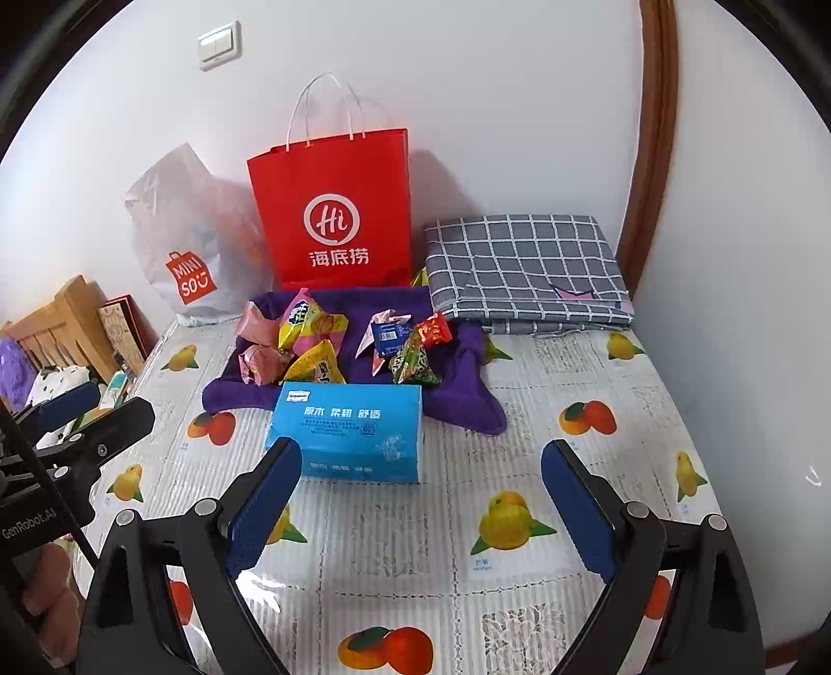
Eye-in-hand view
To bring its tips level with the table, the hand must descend 197 millimetres.
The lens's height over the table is 314 millimetres.
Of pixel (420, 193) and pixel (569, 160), pixel (420, 193) is lower.
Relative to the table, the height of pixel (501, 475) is 0 millimetres.
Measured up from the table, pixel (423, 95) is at 330 millimetres.
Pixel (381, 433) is 58 millimetres above the table.
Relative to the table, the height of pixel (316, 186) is 209 millimetres.
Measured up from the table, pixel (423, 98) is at 324 millimetres.
